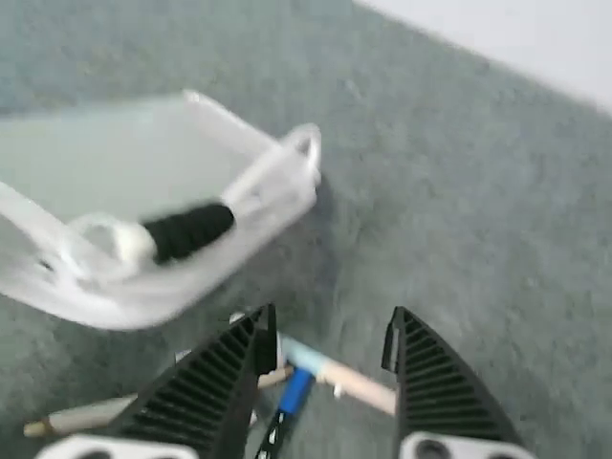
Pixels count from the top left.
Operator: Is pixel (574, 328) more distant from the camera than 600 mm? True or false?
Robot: false
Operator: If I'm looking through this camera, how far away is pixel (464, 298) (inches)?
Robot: around 13.6 in
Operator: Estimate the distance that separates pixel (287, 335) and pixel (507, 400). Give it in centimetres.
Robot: around 16.2 cm
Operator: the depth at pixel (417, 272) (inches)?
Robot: around 14.0 in
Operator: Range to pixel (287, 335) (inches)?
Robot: around 12.4 in
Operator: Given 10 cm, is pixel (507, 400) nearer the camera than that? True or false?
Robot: false
